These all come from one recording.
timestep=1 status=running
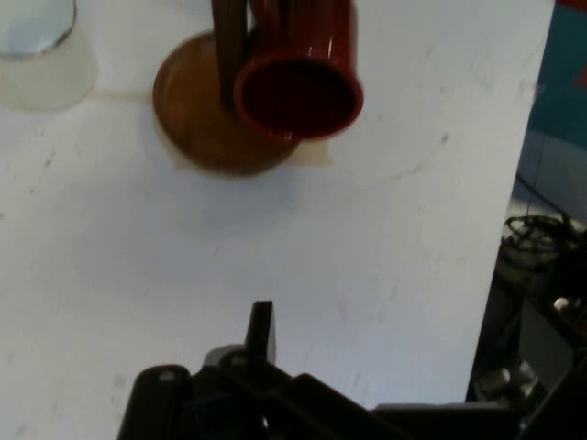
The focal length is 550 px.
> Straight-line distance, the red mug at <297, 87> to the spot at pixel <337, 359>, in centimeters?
approximately 22.4 centimetres
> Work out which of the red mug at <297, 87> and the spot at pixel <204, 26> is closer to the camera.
the red mug at <297, 87>
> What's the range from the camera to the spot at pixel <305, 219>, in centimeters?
approximately 48.1 centimetres
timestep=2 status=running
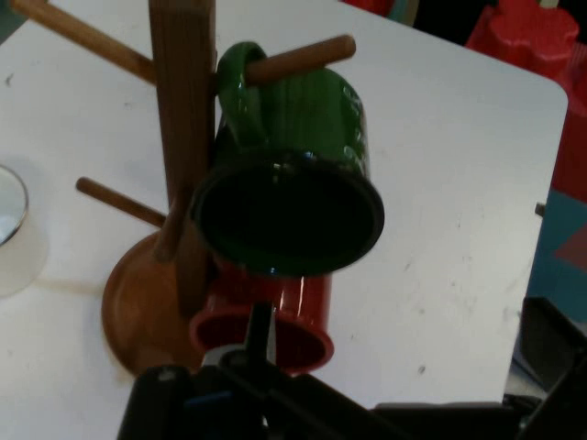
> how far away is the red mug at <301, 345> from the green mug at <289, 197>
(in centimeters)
approximately 15.5 centimetres
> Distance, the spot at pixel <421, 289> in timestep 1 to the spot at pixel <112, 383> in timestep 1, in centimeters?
approximately 25.4 centimetres
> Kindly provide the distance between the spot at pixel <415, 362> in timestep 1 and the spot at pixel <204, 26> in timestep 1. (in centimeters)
approximately 37.9 centimetres
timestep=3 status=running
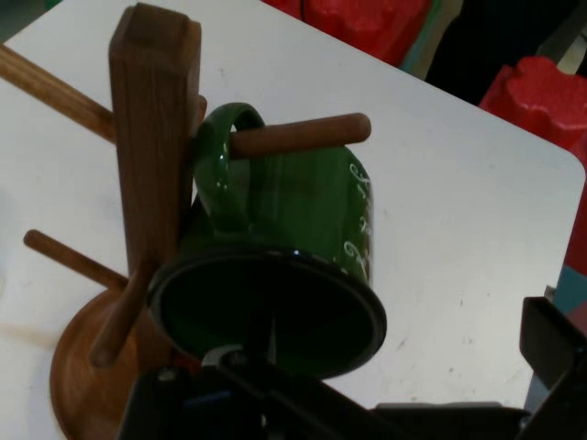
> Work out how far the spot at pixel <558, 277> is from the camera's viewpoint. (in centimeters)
approximately 53.3 centimetres
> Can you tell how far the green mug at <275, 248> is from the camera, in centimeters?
approximately 18.3 centimetres
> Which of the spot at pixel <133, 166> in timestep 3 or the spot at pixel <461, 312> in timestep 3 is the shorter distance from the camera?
the spot at pixel <133, 166> in timestep 3
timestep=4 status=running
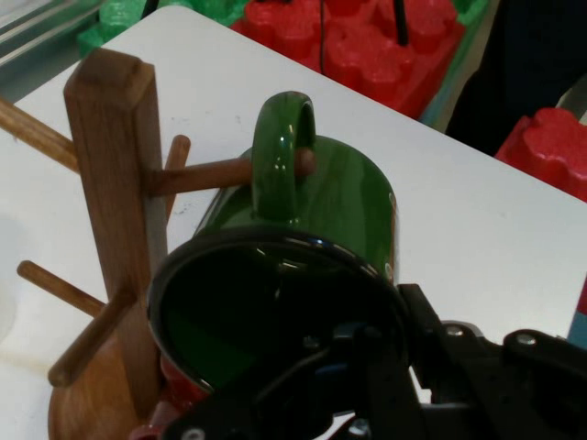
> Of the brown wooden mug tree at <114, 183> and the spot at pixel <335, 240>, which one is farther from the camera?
the brown wooden mug tree at <114, 183>
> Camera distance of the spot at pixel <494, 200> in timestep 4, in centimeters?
approximately 60.8 centimetres
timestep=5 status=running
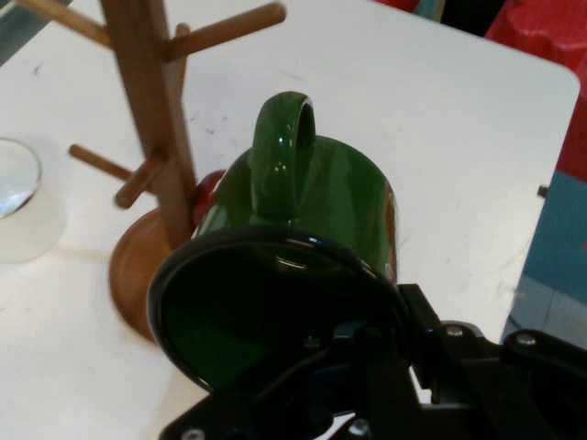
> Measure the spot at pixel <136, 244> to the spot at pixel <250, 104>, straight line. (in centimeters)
approximately 21.4 centimetres
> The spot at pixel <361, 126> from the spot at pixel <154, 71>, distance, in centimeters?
approximately 37.4 centimetres
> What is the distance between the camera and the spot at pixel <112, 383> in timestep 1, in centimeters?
approximately 42.4 centimetres
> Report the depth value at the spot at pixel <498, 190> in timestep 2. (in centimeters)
approximately 57.6 centimetres
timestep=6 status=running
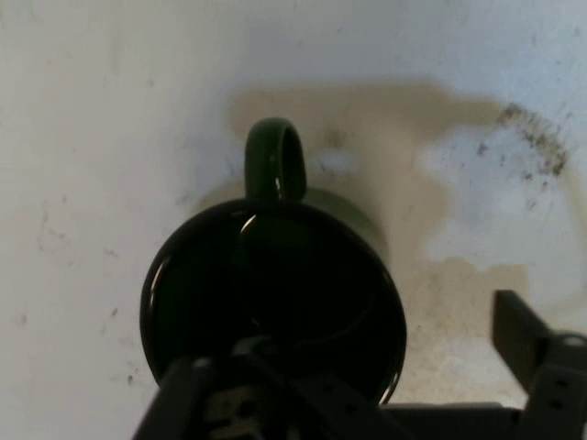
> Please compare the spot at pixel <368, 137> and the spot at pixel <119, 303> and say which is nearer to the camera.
the spot at pixel <368, 137>
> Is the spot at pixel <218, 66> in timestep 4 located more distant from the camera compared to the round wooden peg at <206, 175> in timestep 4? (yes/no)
yes
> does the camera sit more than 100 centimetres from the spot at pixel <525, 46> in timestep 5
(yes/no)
no
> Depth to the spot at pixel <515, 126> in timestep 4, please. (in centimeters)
approximately 82.7 centimetres
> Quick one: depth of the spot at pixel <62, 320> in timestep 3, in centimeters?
approximately 42.9 centimetres
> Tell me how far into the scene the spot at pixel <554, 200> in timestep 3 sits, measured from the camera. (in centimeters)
approximately 58.7 centimetres
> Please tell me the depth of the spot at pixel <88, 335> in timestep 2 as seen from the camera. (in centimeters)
approximately 45.2 centimetres
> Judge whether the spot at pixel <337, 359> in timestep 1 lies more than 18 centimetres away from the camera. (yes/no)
yes
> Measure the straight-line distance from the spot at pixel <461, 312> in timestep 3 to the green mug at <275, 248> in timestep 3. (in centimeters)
approximately 35.4 centimetres
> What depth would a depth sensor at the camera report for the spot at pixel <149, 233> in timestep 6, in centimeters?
approximately 26.6 centimetres
